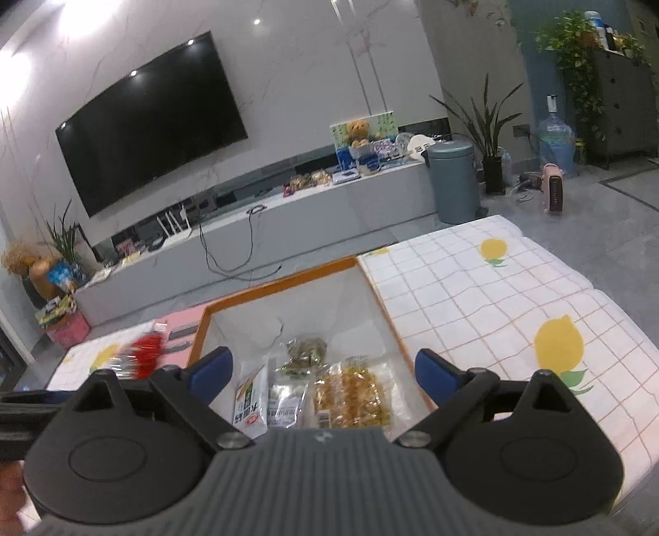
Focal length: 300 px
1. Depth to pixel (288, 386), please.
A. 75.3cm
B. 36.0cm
B
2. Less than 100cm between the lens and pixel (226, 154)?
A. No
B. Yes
A
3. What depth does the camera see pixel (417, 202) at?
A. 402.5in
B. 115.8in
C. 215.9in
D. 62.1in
D
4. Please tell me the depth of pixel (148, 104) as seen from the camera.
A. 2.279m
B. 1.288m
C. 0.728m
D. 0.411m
B
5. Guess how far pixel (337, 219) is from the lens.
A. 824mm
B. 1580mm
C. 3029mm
B
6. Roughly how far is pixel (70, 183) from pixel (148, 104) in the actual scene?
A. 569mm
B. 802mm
B
